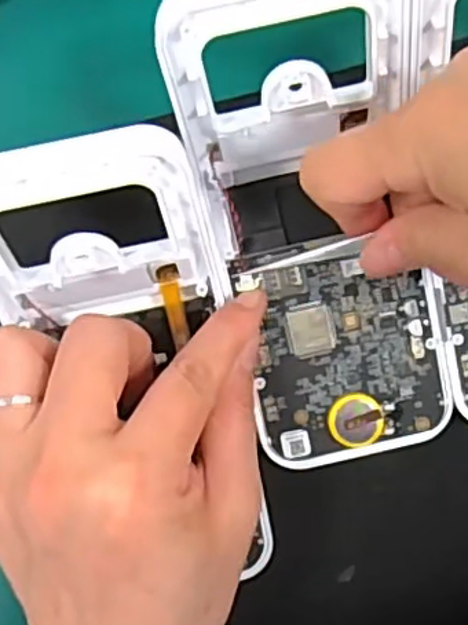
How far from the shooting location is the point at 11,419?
9.61 inches

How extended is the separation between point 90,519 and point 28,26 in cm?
17.7

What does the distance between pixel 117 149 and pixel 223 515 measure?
11.9 centimetres

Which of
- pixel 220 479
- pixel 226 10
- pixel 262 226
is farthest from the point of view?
pixel 262 226

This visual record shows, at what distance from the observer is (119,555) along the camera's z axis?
0.228m

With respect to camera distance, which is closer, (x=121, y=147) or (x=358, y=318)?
(x=121, y=147)

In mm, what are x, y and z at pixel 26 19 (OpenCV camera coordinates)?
(-75, -106, 285)

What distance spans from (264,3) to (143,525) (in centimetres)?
15.6

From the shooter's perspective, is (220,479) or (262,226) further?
(262,226)

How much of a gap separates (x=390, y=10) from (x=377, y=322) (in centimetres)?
10.8

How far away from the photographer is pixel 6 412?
0.246 metres

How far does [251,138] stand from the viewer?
26.3 centimetres

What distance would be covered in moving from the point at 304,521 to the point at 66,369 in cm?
11.9

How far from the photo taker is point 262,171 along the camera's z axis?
0.925 feet

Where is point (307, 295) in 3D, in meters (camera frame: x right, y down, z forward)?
(0.027, -0.006, 0.282)

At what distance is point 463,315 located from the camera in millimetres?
283

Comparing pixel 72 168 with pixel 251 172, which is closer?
pixel 72 168

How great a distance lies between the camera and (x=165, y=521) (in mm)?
228

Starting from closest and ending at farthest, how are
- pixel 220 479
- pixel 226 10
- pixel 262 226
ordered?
pixel 226 10 → pixel 220 479 → pixel 262 226

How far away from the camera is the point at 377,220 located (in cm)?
25.4

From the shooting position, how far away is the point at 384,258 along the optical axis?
0.254m

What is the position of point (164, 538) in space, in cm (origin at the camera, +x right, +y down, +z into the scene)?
(-2.0, 6.6, 23.0)

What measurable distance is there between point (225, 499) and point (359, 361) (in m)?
0.072
